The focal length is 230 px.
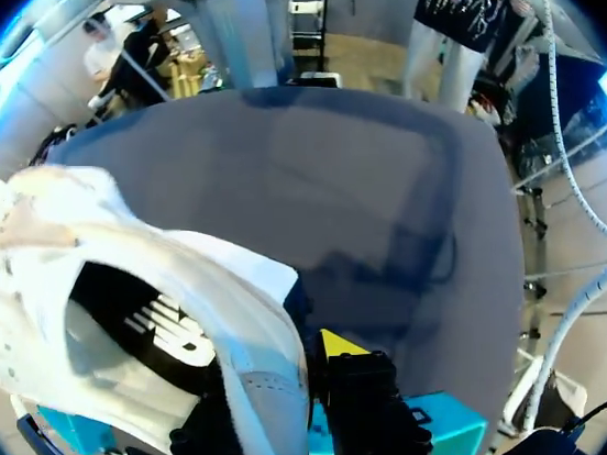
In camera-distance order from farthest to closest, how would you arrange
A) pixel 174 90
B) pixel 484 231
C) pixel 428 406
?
pixel 174 90
pixel 484 231
pixel 428 406

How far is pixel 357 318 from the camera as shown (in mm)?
347

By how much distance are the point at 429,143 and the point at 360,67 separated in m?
1.553

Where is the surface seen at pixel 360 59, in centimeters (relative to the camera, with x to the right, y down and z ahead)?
(47.3, -141.8, 154.3)

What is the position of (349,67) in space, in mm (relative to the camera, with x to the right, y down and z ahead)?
(360, -1276, 1506)

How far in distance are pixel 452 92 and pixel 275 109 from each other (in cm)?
105.3

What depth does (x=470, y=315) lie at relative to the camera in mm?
337

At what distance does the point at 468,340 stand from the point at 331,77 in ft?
3.988

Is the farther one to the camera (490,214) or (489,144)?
(489,144)

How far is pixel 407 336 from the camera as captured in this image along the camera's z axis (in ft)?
1.099

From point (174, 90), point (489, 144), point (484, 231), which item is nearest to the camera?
point (484, 231)

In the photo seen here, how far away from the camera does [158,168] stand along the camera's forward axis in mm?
431

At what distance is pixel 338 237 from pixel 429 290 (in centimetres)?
18.9

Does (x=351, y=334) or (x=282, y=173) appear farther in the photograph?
(x=282, y=173)

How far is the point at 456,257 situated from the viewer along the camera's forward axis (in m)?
0.368

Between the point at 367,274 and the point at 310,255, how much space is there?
9.9 cm

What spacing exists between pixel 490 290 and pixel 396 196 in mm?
285

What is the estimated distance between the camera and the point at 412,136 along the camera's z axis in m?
0.437

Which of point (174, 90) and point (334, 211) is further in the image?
point (174, 90)

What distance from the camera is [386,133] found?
1.436 feet

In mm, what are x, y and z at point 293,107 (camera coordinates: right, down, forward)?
(-22, -263, 459)

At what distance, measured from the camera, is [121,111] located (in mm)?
1496

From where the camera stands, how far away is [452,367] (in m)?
0.312
